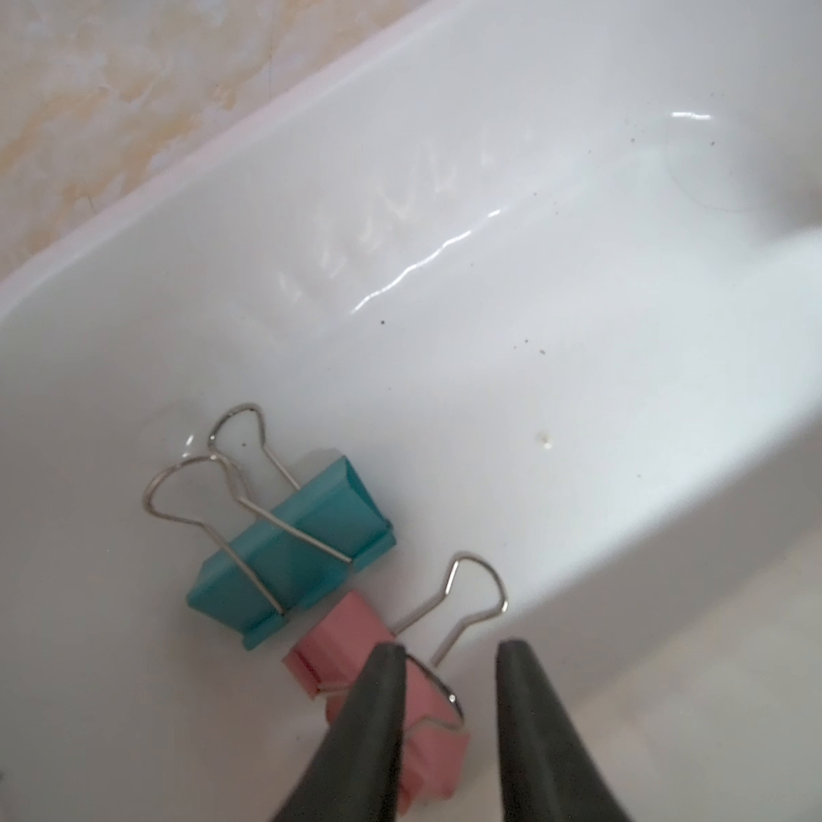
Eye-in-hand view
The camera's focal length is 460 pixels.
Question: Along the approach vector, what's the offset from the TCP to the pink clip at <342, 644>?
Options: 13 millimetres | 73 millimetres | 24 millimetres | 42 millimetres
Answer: 24 millimetres

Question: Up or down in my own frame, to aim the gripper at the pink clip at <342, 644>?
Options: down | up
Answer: down

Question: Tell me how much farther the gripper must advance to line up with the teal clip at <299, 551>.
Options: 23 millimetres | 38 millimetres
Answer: 38 millimetres

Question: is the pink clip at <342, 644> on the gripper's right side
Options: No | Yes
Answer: No

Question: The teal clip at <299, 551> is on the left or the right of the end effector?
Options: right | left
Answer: left

